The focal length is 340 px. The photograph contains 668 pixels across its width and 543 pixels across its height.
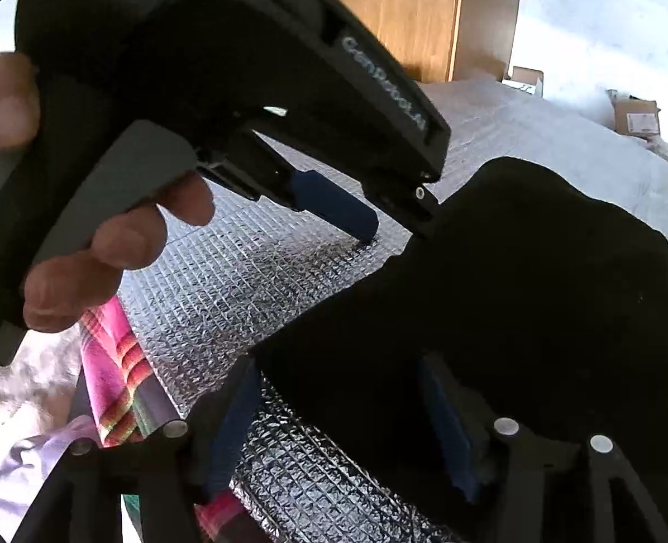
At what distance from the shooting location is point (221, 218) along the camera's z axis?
0.201m

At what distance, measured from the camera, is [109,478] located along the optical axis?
55 mm

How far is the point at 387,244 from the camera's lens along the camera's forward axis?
0.181 m

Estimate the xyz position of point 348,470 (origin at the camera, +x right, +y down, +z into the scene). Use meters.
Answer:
(0.005, 0.066, 0.099)

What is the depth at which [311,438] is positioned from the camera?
0.107 meters

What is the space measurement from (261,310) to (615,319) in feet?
0.554

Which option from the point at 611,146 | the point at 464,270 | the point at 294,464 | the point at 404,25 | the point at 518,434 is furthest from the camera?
the point at 404,25

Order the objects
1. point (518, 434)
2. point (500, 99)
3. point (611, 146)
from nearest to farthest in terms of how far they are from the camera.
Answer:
point (518, 434), point (611, 146), point (500, 99)

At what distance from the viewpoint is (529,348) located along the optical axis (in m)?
0.121

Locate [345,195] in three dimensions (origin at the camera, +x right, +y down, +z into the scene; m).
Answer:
(0.005, -0.035, 0.153)

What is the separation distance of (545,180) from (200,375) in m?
0.210

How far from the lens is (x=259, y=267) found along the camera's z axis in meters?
0.170

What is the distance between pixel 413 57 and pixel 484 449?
1.219 metres

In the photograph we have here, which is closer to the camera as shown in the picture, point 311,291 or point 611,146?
point 311,291

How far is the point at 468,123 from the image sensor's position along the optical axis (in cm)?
34.6

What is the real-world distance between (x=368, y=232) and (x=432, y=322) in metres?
0.060

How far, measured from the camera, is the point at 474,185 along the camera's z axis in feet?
0.576

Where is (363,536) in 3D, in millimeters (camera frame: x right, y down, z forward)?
(9, 83, 83)

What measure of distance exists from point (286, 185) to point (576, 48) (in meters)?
1.549

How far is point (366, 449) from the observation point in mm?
103

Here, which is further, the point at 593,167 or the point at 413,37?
the point at 413,37

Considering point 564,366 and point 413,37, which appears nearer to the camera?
point 564,366

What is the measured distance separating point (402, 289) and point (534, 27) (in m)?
1.589
